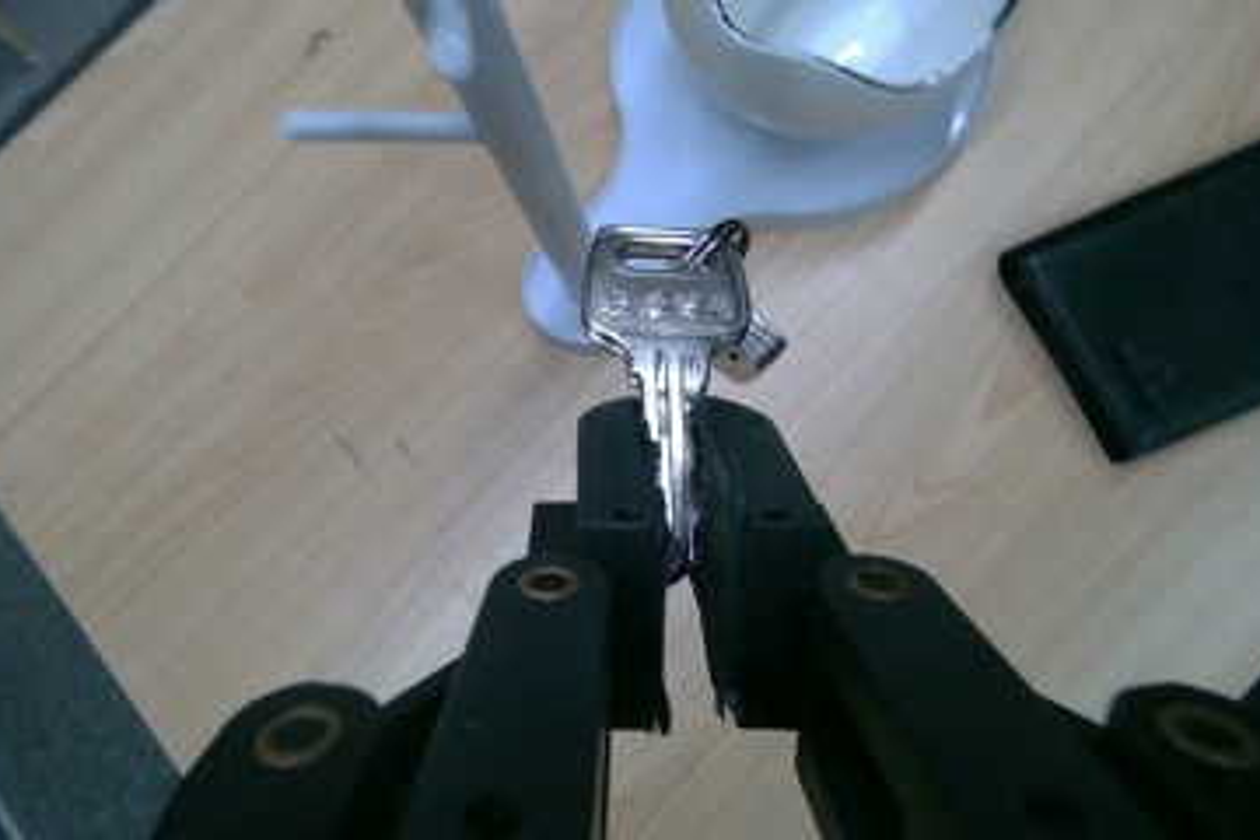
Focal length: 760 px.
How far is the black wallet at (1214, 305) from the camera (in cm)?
29.1
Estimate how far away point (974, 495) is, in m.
0.30
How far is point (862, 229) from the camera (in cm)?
32.9
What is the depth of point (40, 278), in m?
0.40
